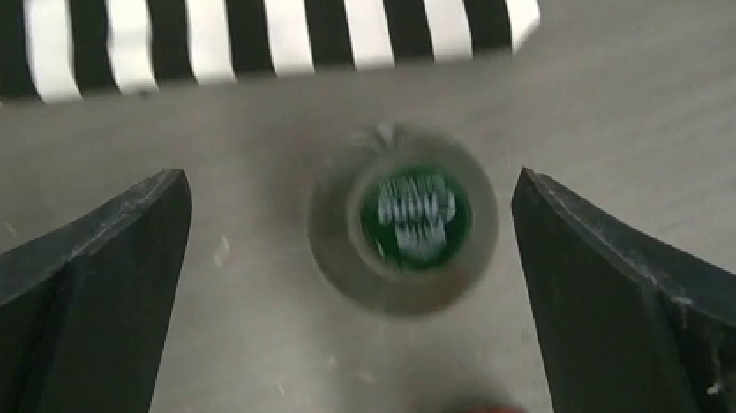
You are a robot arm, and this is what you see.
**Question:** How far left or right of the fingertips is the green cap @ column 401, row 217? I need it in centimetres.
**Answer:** right: 1.2

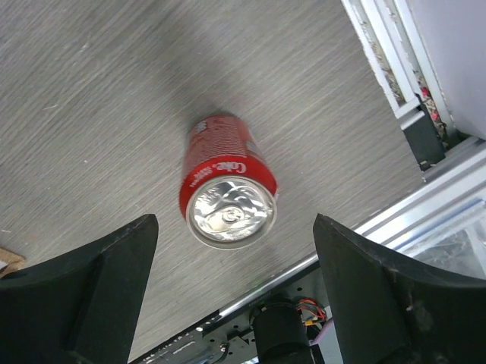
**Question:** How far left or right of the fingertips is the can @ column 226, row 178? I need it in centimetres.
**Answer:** left: 0.5

